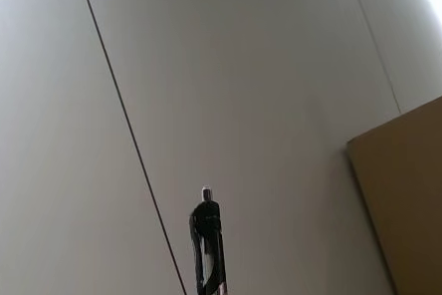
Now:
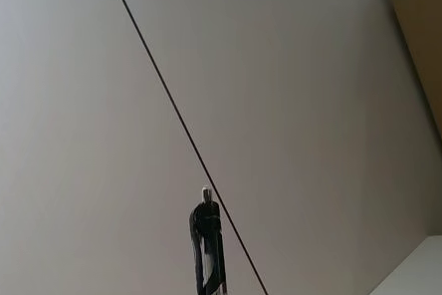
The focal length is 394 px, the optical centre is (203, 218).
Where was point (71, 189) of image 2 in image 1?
[50, 283]
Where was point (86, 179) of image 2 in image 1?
[66, 276]
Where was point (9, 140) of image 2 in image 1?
[1, 228]
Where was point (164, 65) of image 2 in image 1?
[155, 181]
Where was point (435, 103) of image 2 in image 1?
[386, 244]
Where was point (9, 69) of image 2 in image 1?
[17, 165]
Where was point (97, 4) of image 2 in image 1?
[105, 123]
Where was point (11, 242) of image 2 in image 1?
out of view
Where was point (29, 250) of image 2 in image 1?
out of view
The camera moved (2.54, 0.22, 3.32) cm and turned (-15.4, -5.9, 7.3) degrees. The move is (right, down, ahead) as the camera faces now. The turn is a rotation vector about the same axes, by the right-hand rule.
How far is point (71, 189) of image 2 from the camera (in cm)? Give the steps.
In image 1: (50, 283)
Lens distortion: small
Without the rotation = (50, 283) rotated by (15.4, 5.9, -7.3) degrees = (99, 192)
Shift in x = 99 - 71 = 28 px
Pixels from centre = 99 - 203 = -104 px
Depth = (focal length * move right - pixels from centre * move ahead) / shift = (394 * 2.54 - (-104) * 3.32) / 28 = (1000.76 - (-345.28)) / 28 = 1346.04 / 28 = 48.1 cm
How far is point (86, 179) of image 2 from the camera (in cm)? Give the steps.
In image 1: (66, 276)
Lens distortion: small
Without the rotation = (66, 276) rotated by (15.4, 5.9, -7.3) degrees = (113, 183)
Shift in x = 113 - 86 = 27 px
Pixels from centre = 113 - 203 = -90 px
Depth = (focal length * move right - pixels from centre * move ahead) / shift = (394 * 2.54 - (-90) * 3.32) / 27 = (1000.76 - (-298.8)) / 27 = 1299.56 / 27 = 48.1 cm
